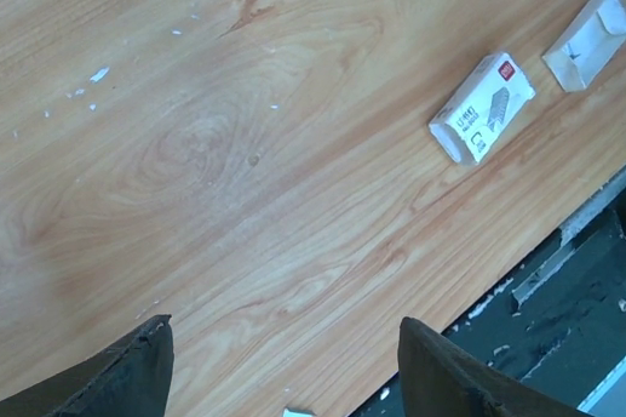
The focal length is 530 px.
How long is the open tray at its longest point? Answer: Roughly 57 millimeters
How long is the printed whitish packet at its longest point? Answer: Roughly 59 millimeters
Tell me the distance between the printed whitish packet at [484, 104] and the open tray at [587, 41]. Answer: Roughly 92 millimeters
Edge to edge, how wide is the printed whitish packet? Answer: Roughly 33 millimeters
